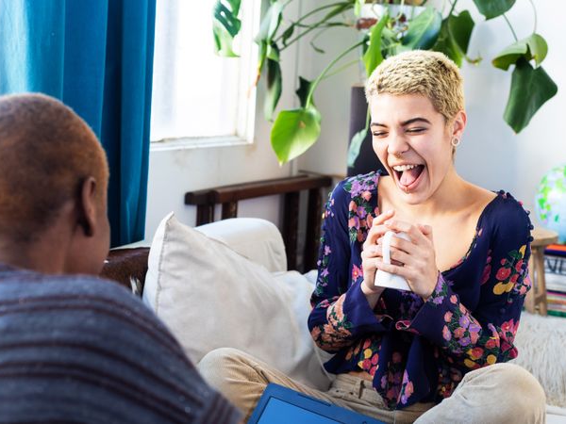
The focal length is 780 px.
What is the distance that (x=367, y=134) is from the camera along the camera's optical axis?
106 inches

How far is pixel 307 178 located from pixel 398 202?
1.50 m

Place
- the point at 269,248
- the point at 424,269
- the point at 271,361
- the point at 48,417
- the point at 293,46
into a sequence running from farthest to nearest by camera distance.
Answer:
the point at 293,46
the point at 269,248
the point at 271,361
the point at 424,269
the point at 48,417

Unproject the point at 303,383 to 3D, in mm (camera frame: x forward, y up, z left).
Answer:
(1705, -374, -44)

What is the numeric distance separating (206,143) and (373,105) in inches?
46.7

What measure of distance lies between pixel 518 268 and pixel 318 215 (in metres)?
1.76

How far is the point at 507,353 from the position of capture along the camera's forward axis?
59.2 inches

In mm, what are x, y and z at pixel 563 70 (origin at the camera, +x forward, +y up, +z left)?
(2891, 524, -1036)

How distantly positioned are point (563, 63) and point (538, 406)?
1863 mm

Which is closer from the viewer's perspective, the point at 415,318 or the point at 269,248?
the point at 415,318

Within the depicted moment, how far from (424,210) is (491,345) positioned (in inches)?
12.4

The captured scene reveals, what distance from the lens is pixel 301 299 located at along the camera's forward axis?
187 centimetres

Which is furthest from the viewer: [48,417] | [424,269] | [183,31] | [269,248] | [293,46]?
[293,46]

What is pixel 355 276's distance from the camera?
1.61 metres

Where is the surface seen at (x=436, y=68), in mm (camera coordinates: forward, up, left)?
(1512, 278, -296)

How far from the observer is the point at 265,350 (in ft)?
5.51

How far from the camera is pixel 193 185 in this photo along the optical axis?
2.57m

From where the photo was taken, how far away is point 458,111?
156 centimetres

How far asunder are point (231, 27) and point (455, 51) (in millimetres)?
824

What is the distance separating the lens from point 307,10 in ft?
10.1

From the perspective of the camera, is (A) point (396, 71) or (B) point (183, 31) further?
(B) point (183, 31)

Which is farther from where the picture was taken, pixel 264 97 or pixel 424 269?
pixel 264 97

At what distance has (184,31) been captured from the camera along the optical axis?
2496 mm
